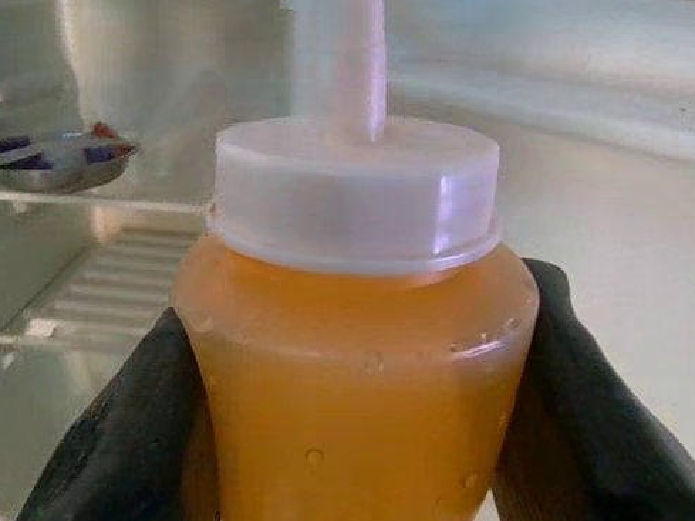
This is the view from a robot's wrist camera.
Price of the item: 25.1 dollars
<question>How far is the surface at (x=569, y=335) from me, looking through this camera? A rough figure will do. Reply in plain English.</question>
<answer>The depth is 0.07 metres.</answer>
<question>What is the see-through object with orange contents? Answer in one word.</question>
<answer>Bottle</answer>
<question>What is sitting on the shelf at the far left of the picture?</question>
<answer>a shallow metal dish</answer>
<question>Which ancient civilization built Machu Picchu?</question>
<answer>The Inca civilization built Machu Picchu.</answer>
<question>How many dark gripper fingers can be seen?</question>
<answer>There are two dark gripper fingers.</answer>
<question>What's the depth to the white nozzle cap @ (x=353, y=199)? A rough figure will do. Reply in plain English.</question>
<answer>Somewhere near 0.06 metres.</answer>
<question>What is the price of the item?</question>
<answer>The item's price is 25.1 dollars.</answer>
